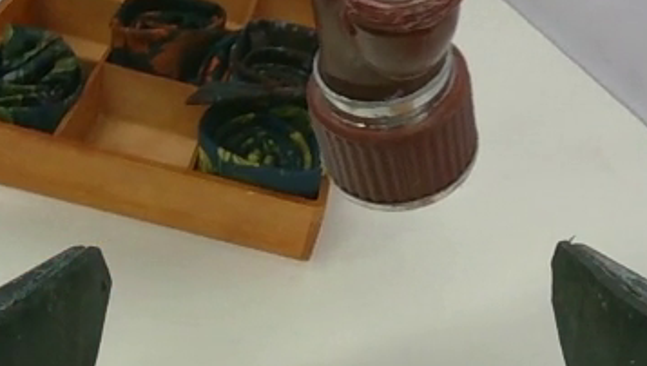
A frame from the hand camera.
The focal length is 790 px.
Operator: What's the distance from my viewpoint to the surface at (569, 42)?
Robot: around 830mm
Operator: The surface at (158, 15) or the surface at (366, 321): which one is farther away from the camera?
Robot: the surface at (158, 15)
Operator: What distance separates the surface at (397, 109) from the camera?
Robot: around 139mm
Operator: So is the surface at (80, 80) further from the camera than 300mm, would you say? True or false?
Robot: true
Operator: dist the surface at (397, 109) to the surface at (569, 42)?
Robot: around 747mm
